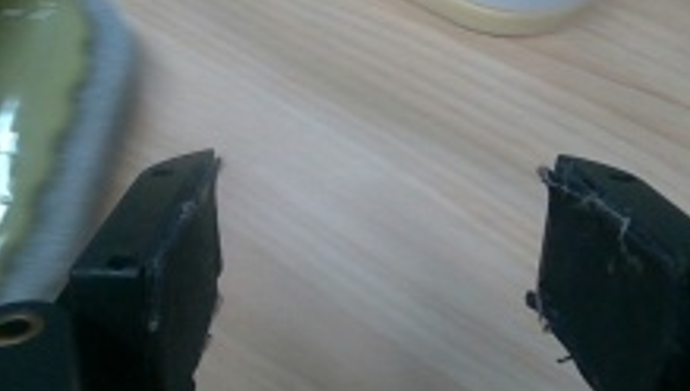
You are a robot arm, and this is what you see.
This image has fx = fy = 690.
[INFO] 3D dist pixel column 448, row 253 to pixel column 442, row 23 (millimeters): 87
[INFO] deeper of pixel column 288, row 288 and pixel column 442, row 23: pixel column 442, row 23
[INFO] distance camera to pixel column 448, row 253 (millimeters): 186
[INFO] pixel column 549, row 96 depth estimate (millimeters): 217
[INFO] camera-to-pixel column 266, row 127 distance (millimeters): 204
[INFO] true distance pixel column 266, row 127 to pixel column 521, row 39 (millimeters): 92
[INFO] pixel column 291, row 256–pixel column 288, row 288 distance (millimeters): 9
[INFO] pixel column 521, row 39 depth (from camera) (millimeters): 229
